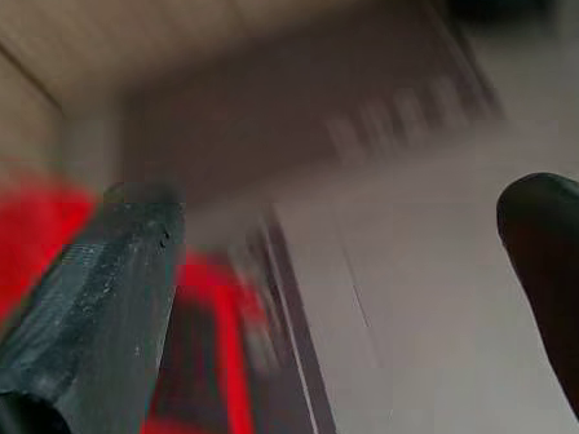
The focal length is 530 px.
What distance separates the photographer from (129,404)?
0.075 m

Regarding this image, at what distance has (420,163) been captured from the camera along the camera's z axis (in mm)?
887

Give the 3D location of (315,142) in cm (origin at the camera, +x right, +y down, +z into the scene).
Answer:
(5.1, -14.1, 97.6)

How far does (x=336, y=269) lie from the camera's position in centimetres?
85.8

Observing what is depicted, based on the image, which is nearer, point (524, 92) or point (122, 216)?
point (122, 216)

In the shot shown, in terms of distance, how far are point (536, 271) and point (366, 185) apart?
2.699 ft

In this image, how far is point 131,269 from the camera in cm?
7.3

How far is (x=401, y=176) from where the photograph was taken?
888mm

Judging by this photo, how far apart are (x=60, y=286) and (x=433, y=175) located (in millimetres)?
853

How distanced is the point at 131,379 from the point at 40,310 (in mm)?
17

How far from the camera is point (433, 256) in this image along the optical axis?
0.816m

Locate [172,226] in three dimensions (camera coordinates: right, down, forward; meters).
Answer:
(-0.020, 0.001, 0.091)

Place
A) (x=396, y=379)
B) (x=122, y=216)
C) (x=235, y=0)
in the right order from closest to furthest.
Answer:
(x=122, y=216), (x=396, y=379), (x=235, y=0)

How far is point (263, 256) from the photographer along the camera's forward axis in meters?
0.907

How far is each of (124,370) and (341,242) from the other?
81.1cm

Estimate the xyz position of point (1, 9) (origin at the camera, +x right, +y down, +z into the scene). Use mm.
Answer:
(-599, -433, 1081)

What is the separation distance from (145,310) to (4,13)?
4.090 feet

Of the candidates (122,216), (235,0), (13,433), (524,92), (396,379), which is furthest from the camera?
(235,0)

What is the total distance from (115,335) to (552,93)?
0.965 m

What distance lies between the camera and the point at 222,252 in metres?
0.934

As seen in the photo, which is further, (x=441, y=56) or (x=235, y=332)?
(x=441, y=56)

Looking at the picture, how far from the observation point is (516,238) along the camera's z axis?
97 mm

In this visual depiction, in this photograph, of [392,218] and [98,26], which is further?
[98,26]
